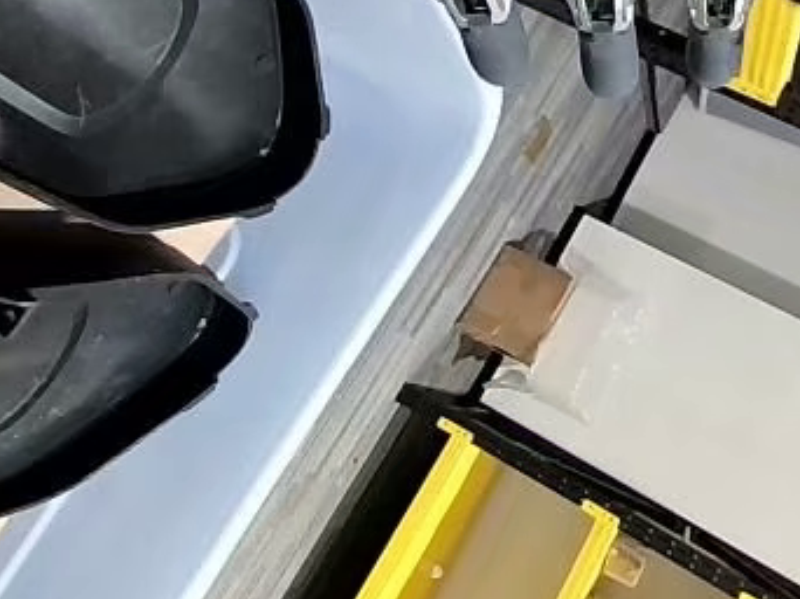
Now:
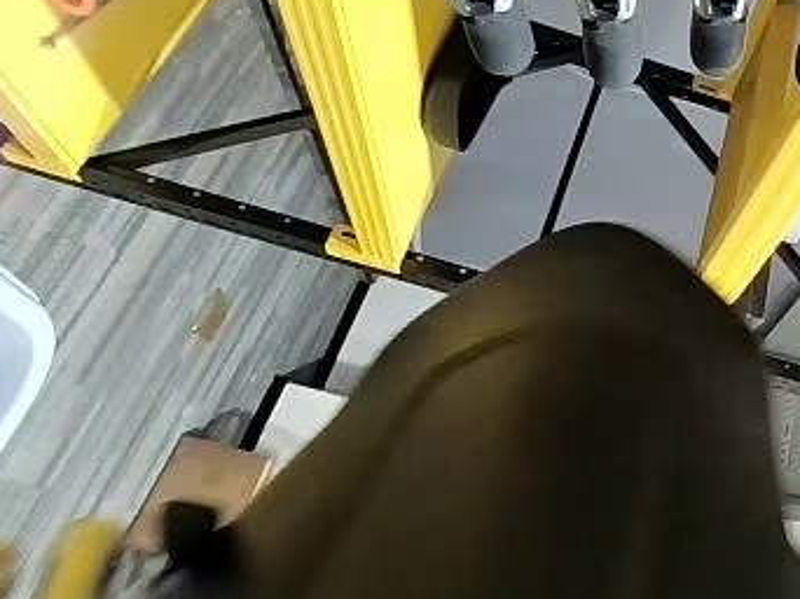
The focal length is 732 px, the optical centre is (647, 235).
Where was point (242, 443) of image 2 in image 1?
[546, 259]
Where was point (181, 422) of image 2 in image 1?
[505, 232]
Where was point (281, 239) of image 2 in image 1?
[657, 52]
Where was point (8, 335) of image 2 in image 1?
[466, 95]
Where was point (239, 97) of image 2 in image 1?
out of view
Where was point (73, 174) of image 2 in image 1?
out of view
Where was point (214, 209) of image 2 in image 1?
hidden
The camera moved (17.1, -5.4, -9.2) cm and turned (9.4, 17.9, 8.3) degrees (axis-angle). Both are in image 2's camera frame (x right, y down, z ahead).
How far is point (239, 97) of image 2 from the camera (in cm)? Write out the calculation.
Match in image 1: out of view, so can't triangulate
Depth by eye ≈ 139.8 cm
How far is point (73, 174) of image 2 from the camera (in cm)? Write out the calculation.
Match in image 1: out of view, so can't triangulate
Depth by eye ≈ 78.0 cm
